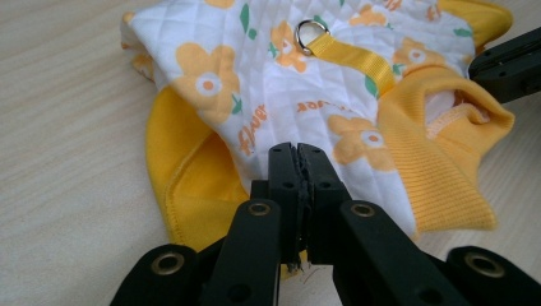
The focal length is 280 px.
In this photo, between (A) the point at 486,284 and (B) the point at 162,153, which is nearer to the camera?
(A) the point at 486,284

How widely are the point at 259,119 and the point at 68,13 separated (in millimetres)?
135

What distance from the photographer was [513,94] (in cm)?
15.0

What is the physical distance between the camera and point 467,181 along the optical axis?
88mm

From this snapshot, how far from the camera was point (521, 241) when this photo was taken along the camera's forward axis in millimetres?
148

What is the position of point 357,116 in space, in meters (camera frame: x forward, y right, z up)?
(0.106, 0.033, 0.014)

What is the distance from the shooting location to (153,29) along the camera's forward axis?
8.9 centimetres

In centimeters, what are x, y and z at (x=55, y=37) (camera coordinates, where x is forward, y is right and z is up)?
(14.4, -11.3, 6.1)

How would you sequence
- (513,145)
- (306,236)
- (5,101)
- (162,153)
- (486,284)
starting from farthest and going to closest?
(513,145) → (5,101) → (162,153) → (306,236) → (486,284)

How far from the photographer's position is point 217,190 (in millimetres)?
103

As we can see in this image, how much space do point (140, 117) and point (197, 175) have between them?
54 mm

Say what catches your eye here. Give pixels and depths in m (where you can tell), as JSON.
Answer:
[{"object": "metal ring", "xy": [309, 33]}, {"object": "yellow strap", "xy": [354, 60], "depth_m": 0.146}]

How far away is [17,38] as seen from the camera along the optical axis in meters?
0.138

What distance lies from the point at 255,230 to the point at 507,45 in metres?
0.184

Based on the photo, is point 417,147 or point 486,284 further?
point 417,147

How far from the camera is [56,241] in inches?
4.03

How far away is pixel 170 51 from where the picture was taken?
0.288 ft
